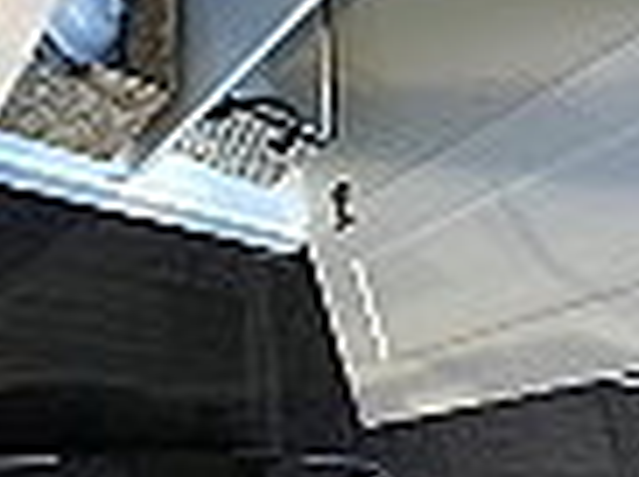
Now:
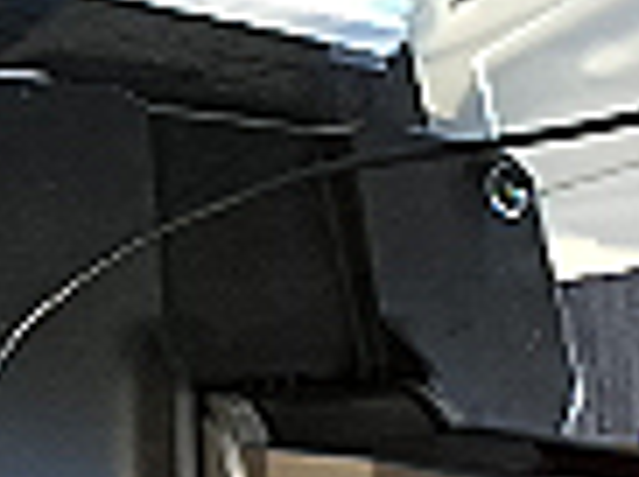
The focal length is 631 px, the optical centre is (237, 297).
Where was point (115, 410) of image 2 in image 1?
out of view
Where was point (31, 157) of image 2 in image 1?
out of view
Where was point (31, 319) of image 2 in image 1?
out of view
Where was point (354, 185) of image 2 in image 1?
out of view
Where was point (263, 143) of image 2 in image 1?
[202, 475]
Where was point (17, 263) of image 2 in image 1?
out of view
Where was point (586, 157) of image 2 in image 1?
hidden
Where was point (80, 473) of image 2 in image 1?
out of view
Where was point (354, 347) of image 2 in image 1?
out of view
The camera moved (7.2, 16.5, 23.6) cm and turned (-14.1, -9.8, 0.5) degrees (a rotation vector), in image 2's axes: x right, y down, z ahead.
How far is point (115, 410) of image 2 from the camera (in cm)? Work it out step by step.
Same point in image 1: out of view, so can't triangulate
Depth: about 41.7 cm
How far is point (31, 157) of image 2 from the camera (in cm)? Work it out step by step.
Same point in image 1: out of view, so can't triangulate
Depth: about 43.7 cm
